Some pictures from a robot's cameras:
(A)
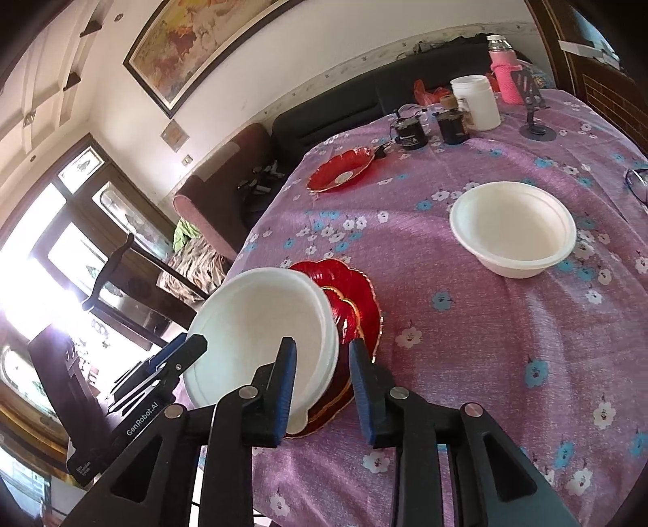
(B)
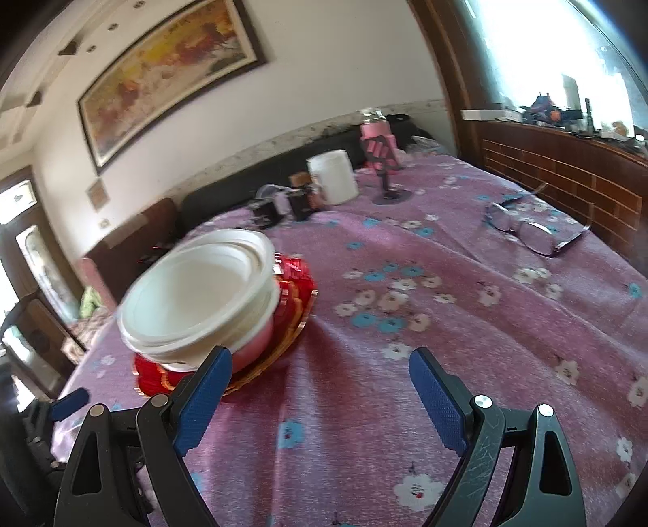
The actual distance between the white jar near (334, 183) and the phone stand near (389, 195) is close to 0.12 metres.
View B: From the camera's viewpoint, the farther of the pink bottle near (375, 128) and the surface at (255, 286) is the pink bottle near (375, 128).
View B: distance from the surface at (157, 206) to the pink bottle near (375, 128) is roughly 1.77 metres
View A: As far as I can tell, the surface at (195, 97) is 1.55 metres from the camera.
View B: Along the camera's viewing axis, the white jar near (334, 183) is 0.49 metres out.
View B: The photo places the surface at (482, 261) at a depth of 0.23 metres.
